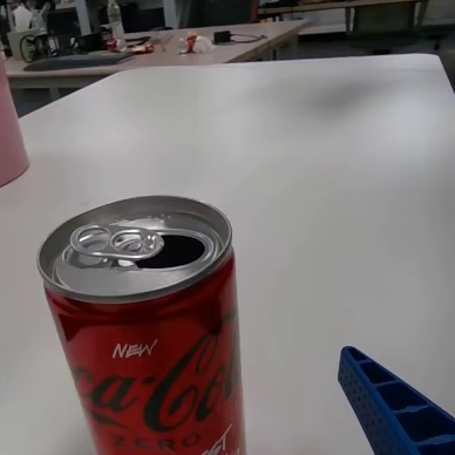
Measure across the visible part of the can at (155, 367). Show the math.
Physical span ≈ 4.7 cm
Edges: (76, 389), (239, 346)
Apparent span = √((239 - 76)² + (389 - 346)²) = 169 px
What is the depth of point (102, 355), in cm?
11.3
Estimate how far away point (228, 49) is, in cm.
167.5
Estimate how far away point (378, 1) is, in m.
2.97
